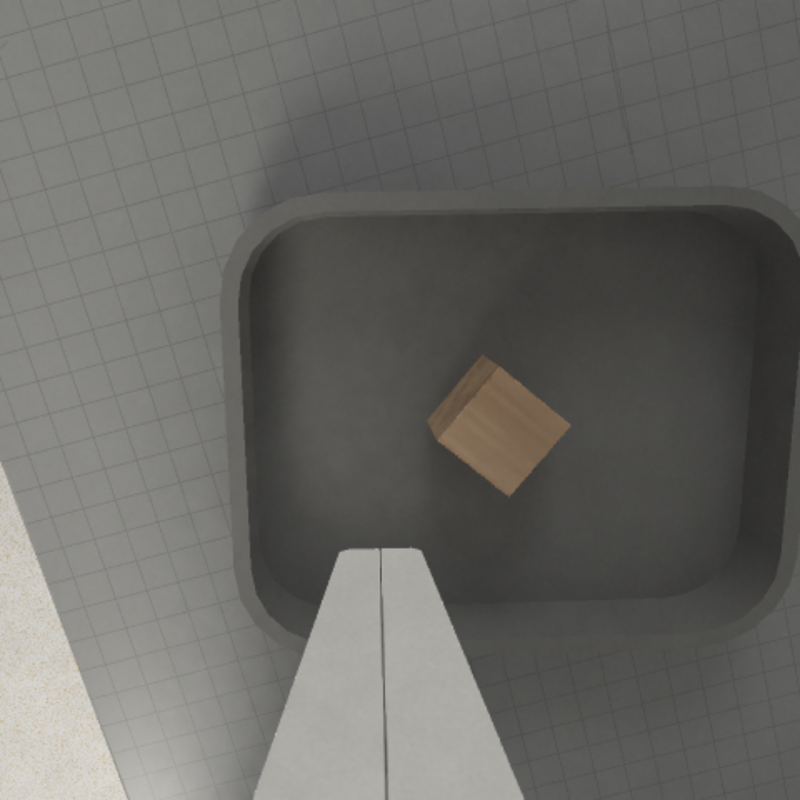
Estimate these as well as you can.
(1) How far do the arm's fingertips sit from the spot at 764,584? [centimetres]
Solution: 18.2
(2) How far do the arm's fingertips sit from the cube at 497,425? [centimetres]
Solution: 11.3
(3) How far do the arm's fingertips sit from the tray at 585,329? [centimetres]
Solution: 15.6
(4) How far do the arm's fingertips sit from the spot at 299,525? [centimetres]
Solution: 14.3
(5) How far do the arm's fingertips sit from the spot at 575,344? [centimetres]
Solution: 15.4
